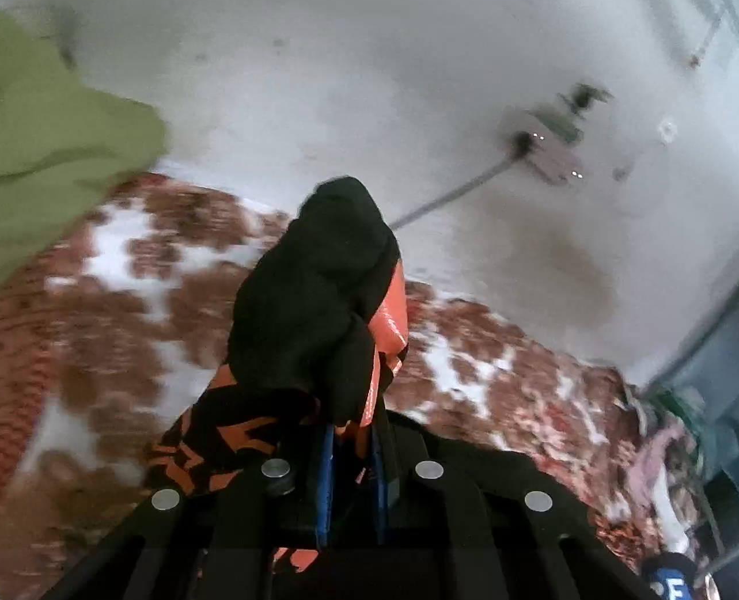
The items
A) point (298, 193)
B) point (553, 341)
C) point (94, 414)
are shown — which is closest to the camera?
point (94, 414)

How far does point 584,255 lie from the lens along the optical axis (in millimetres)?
756

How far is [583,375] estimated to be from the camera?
95.0cm

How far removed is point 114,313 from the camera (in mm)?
356

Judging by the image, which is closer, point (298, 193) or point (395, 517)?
point (395, 517)

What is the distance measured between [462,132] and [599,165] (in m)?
0.33

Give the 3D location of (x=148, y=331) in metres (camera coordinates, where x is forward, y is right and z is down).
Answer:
(0.375, -0.270, 0.036)

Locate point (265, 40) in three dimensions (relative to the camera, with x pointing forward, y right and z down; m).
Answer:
(0.458, -0.165, -0.438)

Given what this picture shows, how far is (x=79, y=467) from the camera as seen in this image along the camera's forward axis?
21.7 cm

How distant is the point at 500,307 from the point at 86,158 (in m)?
0.88

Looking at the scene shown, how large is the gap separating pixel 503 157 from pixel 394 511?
26.60 inches

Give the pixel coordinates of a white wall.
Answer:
(345,52)

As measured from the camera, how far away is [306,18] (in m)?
0.44

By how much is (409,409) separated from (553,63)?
0.68 metres

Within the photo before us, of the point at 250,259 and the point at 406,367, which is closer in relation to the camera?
the point at 250,259

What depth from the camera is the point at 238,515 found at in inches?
2.30

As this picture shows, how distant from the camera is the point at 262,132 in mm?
556

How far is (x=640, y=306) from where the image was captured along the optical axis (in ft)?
2.88

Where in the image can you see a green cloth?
(0, 166)
